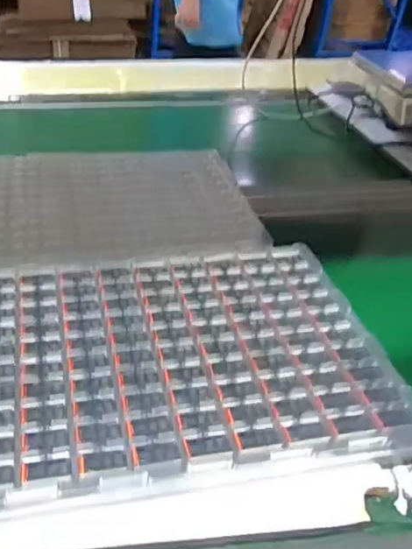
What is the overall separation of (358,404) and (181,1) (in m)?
2.053

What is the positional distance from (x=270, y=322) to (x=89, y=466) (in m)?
0.265

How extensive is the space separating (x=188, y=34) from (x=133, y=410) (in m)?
2.222

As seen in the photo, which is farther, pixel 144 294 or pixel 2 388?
pixel 144 294

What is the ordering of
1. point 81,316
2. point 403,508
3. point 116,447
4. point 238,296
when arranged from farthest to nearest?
point 238,296 > point 81,316 > point 403,508 > point 116,447

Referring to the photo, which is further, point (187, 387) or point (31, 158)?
point (31, 158)

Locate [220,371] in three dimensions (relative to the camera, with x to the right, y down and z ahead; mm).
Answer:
(11, 99, 560)

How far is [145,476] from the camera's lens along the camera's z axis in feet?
1.495

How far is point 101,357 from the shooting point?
1.806 ft

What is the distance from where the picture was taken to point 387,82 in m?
1.185

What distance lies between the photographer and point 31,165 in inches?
34.22

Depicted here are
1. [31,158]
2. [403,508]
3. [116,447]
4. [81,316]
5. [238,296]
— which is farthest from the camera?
[31,158]

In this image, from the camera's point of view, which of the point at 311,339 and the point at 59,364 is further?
the point at 311,339

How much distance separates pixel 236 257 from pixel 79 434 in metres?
0.328

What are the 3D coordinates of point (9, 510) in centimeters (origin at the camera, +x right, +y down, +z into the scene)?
(-15.9, 18.7, 41.9)

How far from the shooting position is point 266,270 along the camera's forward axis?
704 mm

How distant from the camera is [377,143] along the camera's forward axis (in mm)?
1200

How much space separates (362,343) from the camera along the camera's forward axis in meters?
0.617

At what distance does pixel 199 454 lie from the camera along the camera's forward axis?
1.573 ft

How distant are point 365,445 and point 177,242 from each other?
352mm

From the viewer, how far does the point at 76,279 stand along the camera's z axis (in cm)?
63.6

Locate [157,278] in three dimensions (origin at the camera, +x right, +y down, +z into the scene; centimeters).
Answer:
(-6.4, 0.2, 66.4)

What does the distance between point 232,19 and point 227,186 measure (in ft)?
5.566
